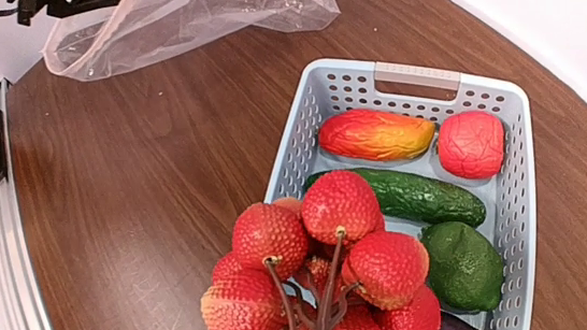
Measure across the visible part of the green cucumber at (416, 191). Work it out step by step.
Actual size ≈ 3.9 cm
Edges: (412, 219), (420, 175)
Size in pixels = √((420 − 412)² + (219 − 175)²) = 45 px
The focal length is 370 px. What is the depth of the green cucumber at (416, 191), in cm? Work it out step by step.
Depth = focal length × actual size / size in pixels = 370 × 3.9 / 45 = 32.1 cm
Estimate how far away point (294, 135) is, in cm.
31.0
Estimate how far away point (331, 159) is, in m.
0.376
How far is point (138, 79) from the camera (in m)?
0.477
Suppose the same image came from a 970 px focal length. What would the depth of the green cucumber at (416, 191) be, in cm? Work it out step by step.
Depth = focal length × actual size / size in pixels = 970 × 3.9 / 45 = 84.1 cm
